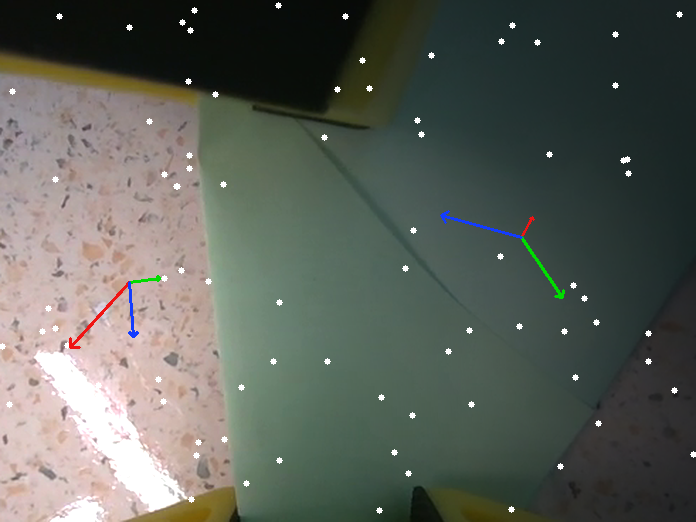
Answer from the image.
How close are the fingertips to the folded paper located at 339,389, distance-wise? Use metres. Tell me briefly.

0.025 meters, roughly.

